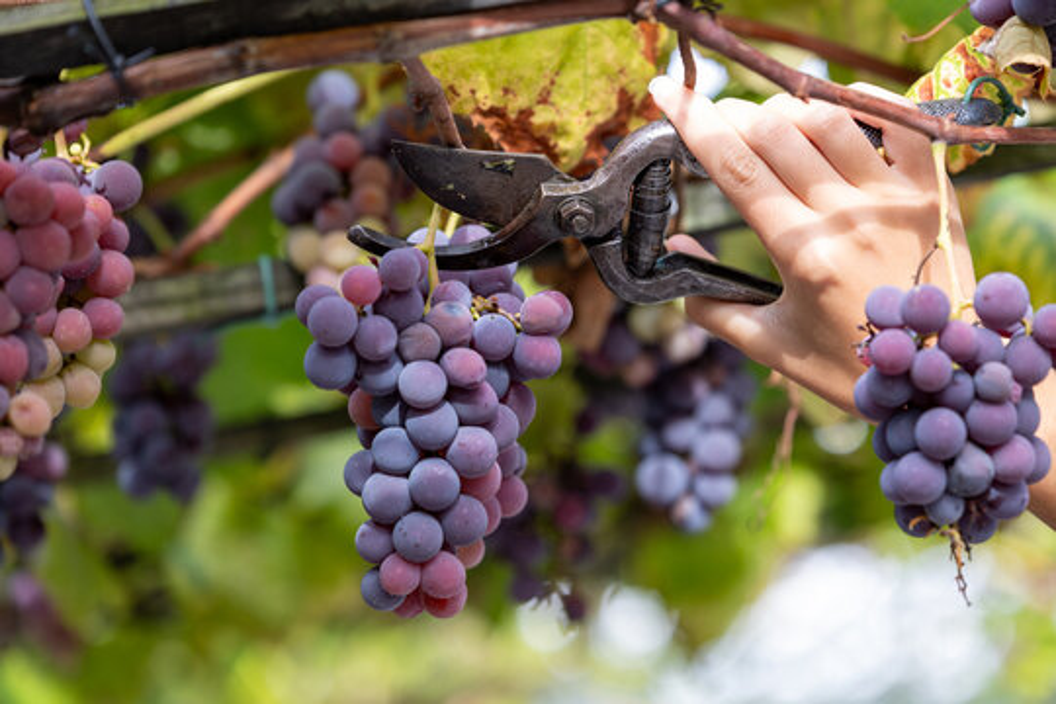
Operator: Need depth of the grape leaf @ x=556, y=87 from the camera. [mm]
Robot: 636 mm.
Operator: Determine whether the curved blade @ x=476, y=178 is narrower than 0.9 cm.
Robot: No.
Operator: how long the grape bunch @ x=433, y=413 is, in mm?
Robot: 114 mm.
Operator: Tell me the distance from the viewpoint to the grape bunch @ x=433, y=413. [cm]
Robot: 50 cm.
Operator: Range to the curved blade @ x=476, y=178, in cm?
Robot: 53 cm.
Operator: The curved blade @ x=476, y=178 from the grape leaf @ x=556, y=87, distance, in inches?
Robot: 5 in.
